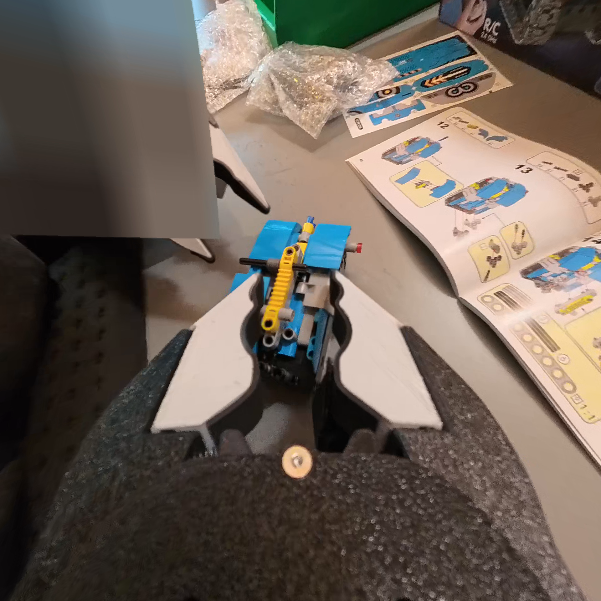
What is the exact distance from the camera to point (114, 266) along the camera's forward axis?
9.93 inches

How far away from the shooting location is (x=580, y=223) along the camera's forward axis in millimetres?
182

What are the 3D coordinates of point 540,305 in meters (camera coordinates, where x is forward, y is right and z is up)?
(0.165, 0.157, -0.003)

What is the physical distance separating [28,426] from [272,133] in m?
0.38

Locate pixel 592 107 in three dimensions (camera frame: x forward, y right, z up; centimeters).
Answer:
(23.0, 26.7, 17.6)

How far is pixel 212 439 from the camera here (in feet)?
0.21

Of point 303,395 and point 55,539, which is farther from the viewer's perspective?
point 303,395

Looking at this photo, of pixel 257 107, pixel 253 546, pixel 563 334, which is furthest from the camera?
pixel 257 107

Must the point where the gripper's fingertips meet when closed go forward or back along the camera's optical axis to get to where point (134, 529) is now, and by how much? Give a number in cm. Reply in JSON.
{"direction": "back", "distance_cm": 11.0}

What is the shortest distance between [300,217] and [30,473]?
0.30 meters

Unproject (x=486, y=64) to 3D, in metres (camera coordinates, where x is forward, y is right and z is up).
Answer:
(0.283, 0.209, 0.265)

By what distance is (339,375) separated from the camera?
7.5 centimetres

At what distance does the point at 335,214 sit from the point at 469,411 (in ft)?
0.70

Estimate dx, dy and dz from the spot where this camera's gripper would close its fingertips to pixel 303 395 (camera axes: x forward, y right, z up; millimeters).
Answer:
(33, 3, -85)

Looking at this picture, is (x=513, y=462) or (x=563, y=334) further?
(x=563, y=334)

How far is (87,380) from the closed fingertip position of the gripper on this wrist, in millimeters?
197

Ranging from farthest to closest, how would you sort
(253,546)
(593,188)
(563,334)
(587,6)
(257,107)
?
(257,107) > (587,6) > (593,188) > (563,334) > (253,546)

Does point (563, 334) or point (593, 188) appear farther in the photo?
point (593, 188)

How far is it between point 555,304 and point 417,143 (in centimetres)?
18.9

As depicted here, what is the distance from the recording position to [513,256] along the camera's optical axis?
0.603 feet

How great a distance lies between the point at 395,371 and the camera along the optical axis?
2.98 inches

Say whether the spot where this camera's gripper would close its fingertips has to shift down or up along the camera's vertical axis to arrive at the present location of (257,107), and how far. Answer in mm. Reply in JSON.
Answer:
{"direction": "up", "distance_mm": 250}

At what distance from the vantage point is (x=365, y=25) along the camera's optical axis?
34.0cm

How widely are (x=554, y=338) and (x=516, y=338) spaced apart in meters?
0.02

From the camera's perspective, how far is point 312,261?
6.26 inches

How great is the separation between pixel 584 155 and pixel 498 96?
0.350ft

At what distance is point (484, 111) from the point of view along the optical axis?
25.7cm
